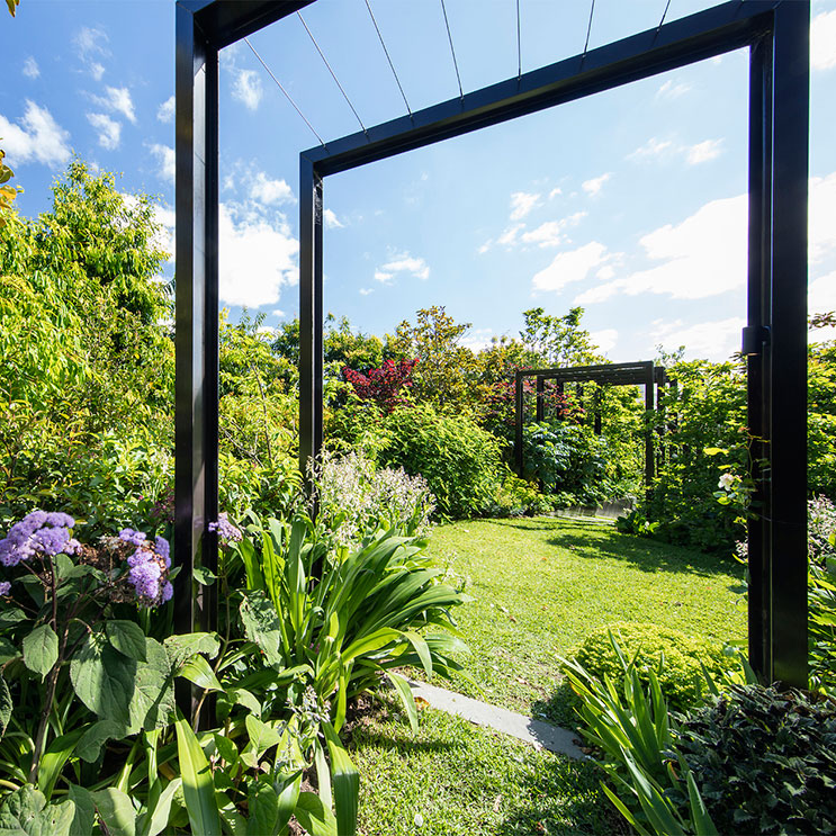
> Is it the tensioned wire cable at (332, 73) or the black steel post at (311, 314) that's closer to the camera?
The tensioned wire cable
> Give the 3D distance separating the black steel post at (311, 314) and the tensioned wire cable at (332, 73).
108.8 cm
